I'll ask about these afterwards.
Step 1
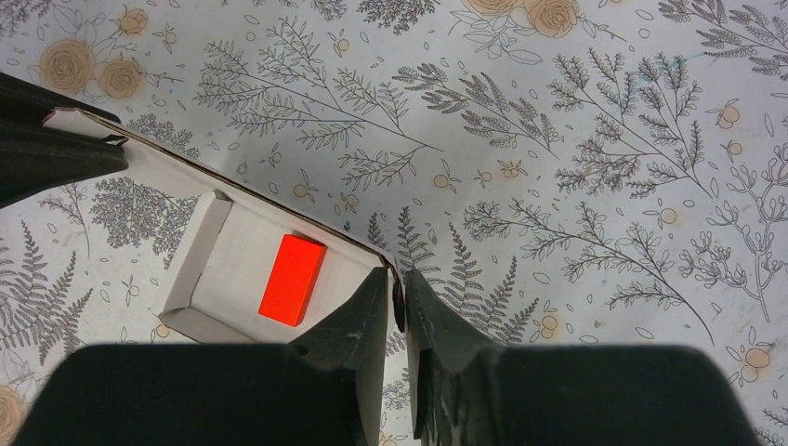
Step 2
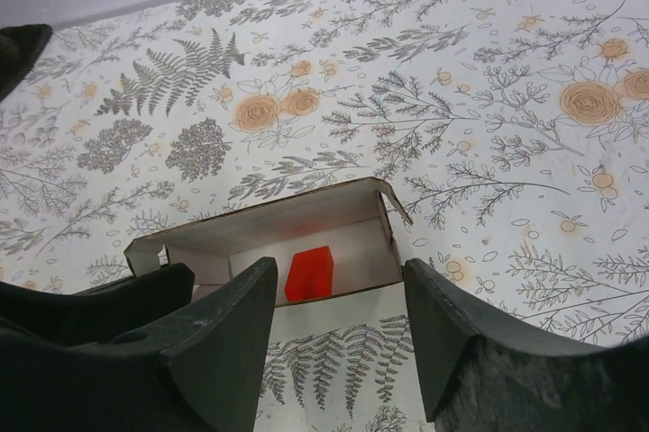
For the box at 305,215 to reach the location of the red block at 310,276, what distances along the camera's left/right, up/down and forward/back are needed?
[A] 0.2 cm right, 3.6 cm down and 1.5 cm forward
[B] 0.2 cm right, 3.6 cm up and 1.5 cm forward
A
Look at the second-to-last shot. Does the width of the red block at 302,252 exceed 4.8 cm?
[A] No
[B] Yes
A
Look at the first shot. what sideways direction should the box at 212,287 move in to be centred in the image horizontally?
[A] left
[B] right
B
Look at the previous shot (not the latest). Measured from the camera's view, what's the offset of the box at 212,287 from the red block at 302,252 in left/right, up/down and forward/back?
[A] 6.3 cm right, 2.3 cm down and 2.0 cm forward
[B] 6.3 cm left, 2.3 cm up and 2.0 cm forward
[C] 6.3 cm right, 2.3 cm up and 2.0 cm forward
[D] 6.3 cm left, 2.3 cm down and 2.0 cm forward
D
